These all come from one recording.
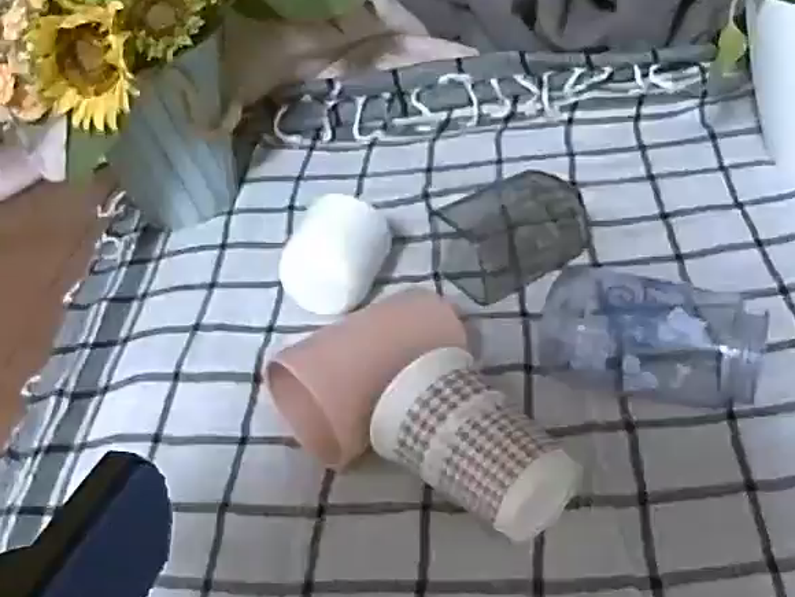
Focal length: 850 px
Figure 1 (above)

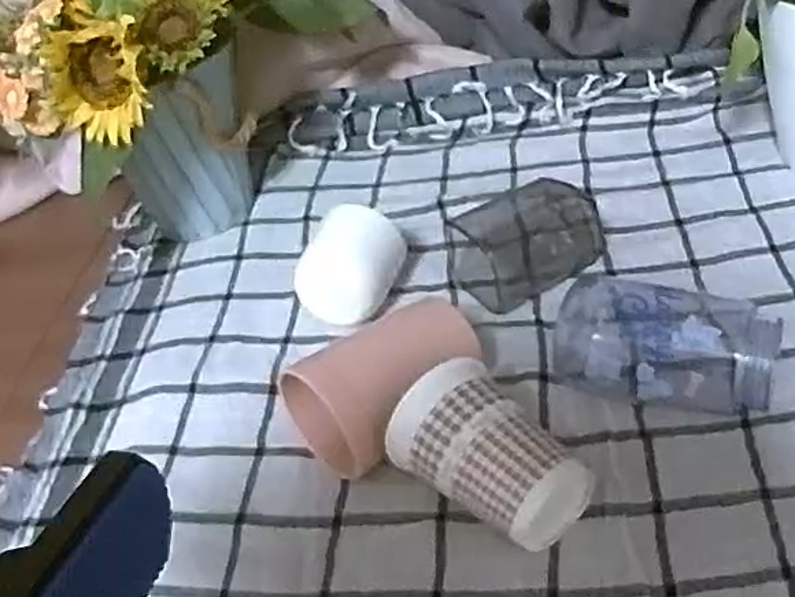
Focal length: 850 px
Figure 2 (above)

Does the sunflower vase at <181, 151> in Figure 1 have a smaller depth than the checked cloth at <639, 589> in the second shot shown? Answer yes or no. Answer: no
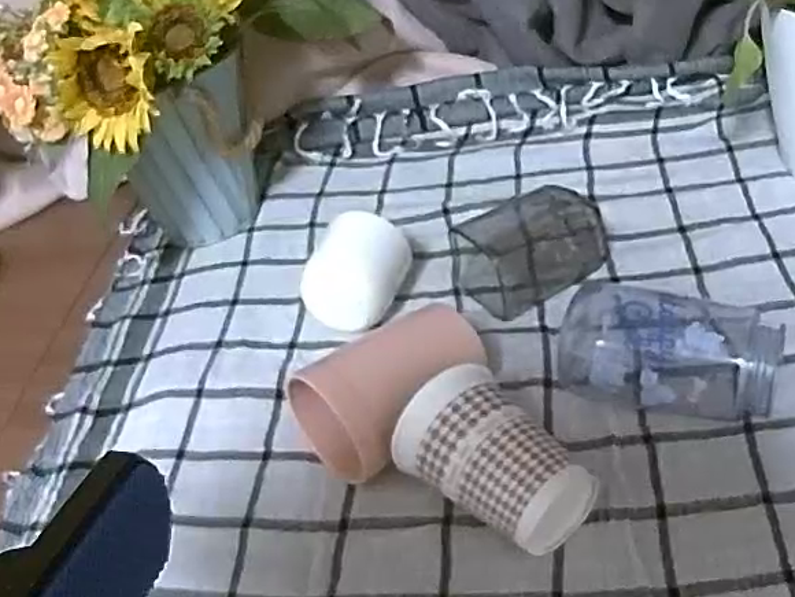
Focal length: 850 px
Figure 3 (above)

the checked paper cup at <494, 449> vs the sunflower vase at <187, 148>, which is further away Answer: the sunflower vase
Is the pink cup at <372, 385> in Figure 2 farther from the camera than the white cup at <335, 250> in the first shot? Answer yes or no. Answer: no
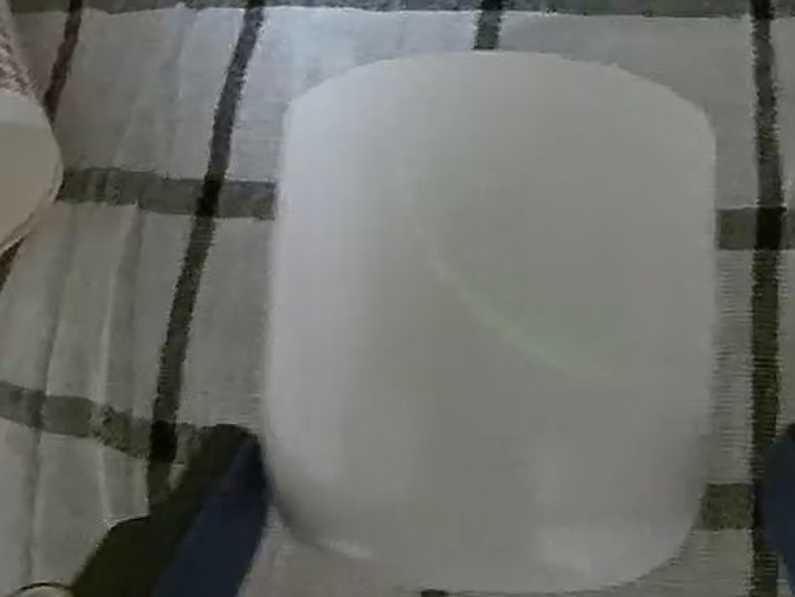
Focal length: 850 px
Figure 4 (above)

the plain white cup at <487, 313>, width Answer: 2.3in
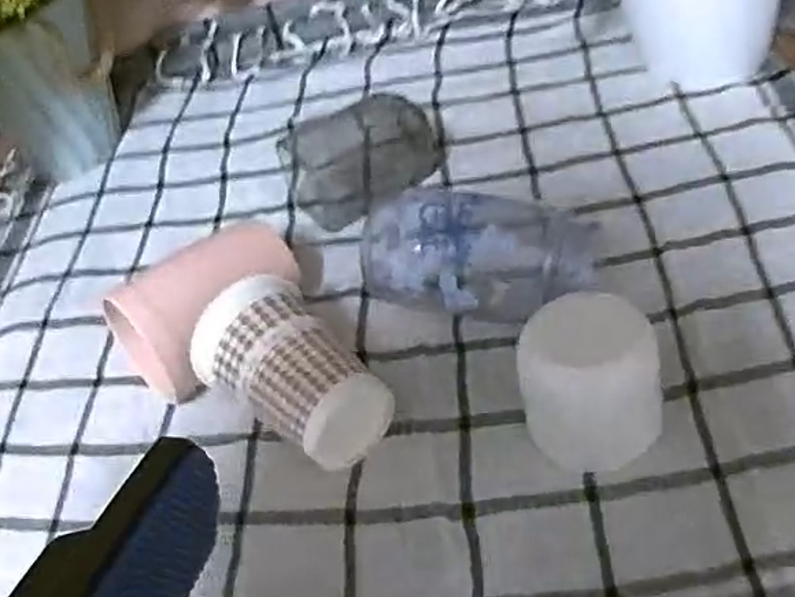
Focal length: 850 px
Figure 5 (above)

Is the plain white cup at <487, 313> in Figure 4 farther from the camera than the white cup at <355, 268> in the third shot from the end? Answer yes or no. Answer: no
